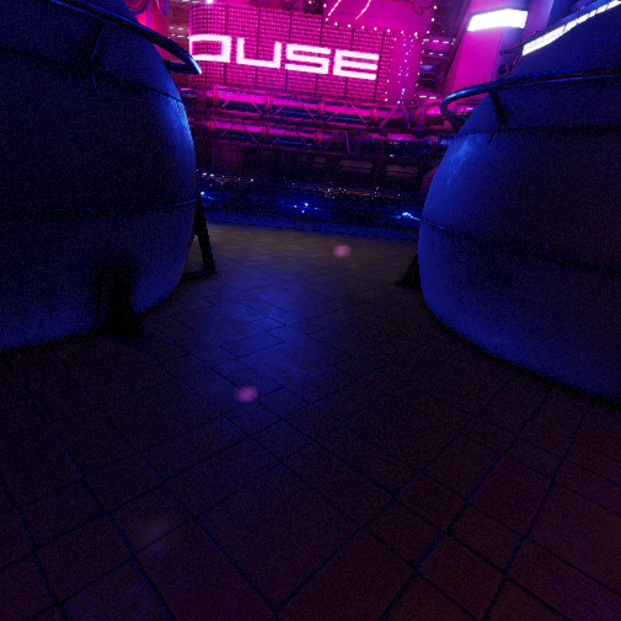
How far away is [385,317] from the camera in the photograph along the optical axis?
7.24 m

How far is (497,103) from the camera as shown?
5.65 metres

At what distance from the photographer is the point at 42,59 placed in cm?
404

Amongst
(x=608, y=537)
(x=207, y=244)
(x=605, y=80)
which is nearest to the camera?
(x=608, y=537)

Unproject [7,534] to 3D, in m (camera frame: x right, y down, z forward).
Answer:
(-2.01, 1.49, 2.56)

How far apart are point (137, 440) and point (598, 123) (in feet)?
19.9

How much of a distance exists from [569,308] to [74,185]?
605 centimetres

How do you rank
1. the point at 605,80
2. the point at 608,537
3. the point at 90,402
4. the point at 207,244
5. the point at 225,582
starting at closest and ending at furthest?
the point at 225,582 < the point at 608,537 < the point at 90,402 < the point at 605,80 < the point at 207,244

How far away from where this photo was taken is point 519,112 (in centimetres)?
559

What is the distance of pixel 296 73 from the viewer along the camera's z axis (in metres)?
37.1

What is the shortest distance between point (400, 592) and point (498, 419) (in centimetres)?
259

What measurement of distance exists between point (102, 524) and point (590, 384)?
5.65 metres

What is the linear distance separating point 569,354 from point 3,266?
22.3 feet

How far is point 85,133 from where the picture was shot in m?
4.38

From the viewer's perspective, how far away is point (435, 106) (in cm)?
3253

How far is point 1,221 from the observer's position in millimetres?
3944

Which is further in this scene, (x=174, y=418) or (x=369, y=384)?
(x=369, y=384)

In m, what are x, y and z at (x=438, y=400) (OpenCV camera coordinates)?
(1.53, 1.08, 4.76)

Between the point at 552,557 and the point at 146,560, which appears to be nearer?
the point at 146,560

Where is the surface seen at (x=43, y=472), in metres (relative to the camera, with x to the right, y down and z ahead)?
(-2.12, 1.29, 3.06)

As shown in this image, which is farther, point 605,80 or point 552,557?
point 605,80

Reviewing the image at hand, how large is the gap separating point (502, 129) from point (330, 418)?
4800 millimetres

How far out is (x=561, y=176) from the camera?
4.88 meters
